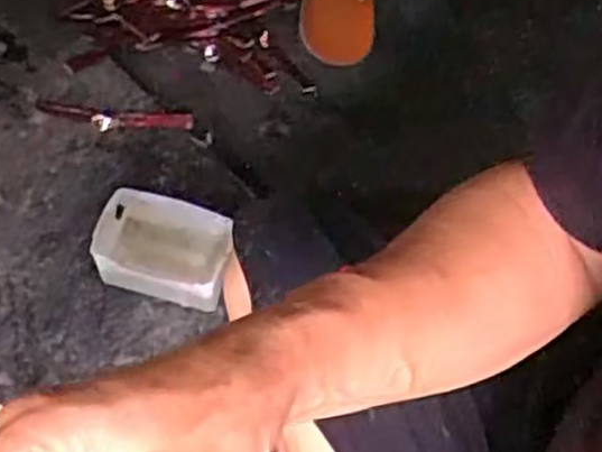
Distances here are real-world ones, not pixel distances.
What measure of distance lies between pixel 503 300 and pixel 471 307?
2.5cm

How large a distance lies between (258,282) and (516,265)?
0.230 m

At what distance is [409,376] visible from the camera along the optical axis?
1.210 ft

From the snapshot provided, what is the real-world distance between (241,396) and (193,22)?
2.042 feet

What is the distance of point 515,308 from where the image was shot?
16.18 inches

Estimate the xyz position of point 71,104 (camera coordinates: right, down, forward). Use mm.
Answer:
(-203, -107, 774)

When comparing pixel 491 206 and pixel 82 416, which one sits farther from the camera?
pixel 491 206

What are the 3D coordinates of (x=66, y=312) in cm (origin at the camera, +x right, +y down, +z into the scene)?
(-18.6, 6.9, 69.0)

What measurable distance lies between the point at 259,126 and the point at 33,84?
8.24 inches

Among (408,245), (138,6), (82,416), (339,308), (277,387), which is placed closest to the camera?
(82,416)

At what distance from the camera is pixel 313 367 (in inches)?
12.31

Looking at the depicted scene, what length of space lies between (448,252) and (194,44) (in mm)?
513

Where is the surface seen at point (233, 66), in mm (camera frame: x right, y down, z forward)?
(-64, -152, 837)

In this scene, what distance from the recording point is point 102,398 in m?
0.270

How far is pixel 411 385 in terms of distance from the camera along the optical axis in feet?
1.230

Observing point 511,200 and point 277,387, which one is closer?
point 277,387

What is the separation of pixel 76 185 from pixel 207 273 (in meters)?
0.135

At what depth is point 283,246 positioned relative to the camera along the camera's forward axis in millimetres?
603

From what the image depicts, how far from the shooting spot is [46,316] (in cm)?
68.7

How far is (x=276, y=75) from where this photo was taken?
833 mm

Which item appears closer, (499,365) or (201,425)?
(201,425)

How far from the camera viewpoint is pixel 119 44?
0.823 meters

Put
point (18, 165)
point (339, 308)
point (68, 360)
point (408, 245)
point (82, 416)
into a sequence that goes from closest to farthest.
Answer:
point (82, 416)
point (339, 308)
point (408, 245)
point (68, 360)
point (18, 165)
